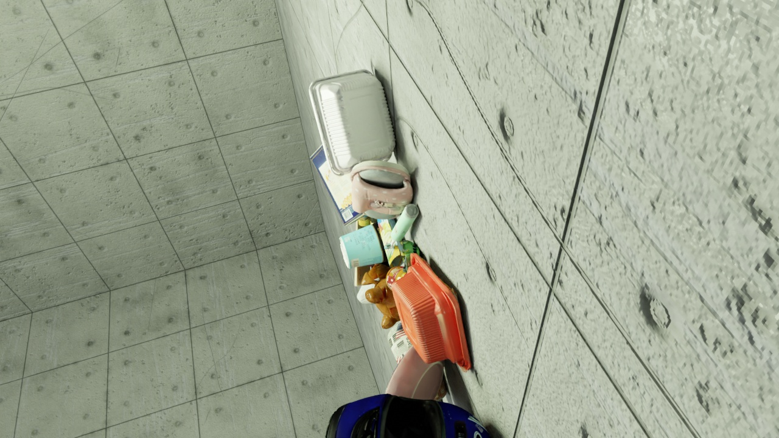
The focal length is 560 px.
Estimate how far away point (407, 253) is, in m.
1.043
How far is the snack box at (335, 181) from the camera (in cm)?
121.7
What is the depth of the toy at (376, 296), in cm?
135.1
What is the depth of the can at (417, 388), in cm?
117.6
